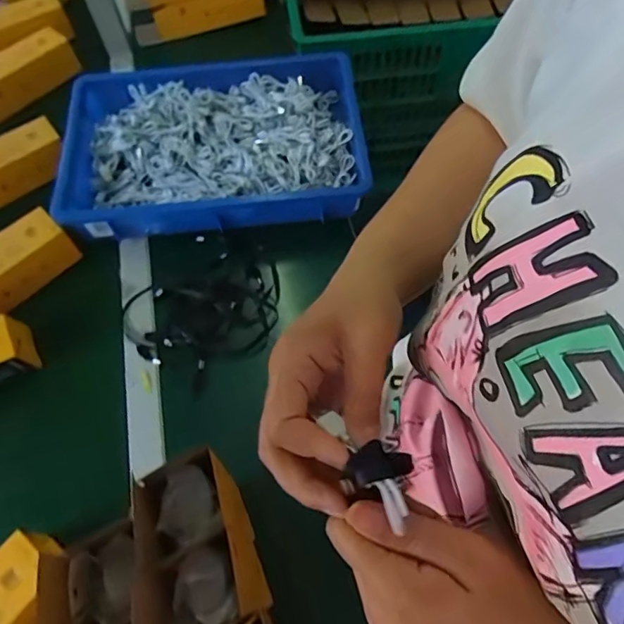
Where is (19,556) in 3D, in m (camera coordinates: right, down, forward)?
(-0.289, 0.241, 0.494)

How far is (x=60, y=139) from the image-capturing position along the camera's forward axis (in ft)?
2.514

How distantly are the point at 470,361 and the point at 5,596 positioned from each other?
0.509 m

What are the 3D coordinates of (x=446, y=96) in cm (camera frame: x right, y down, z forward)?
(27.2, -43.5, 100.8)

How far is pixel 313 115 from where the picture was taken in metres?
0.754

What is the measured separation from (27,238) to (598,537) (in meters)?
0.727

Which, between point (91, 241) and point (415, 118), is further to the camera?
point (415, 118)

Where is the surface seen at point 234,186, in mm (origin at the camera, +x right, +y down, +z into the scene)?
(-113, -185, 735)

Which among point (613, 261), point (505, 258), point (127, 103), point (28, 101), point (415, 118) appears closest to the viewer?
point (613, 261)

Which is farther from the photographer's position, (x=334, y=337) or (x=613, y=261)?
(x=334, y=337)

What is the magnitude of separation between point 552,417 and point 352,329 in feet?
0.366

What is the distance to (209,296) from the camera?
26.59 inches

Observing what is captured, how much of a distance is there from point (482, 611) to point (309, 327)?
153mm

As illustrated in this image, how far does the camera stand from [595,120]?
0.608ft

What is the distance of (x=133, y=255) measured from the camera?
0.717 meters

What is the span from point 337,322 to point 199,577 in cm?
24.3

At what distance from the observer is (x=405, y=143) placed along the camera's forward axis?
1.121m

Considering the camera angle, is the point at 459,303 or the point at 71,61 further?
the point at 71,61

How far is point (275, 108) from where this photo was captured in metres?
0.769

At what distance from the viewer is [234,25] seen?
3.229 feet

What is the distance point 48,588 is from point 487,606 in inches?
11.80

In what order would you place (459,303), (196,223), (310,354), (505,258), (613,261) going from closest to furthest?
1. (613,261)
2. (505,258)
3. (459,303)
4. (310,354)
5. (196,223)

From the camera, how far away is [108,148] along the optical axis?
2.470 ft
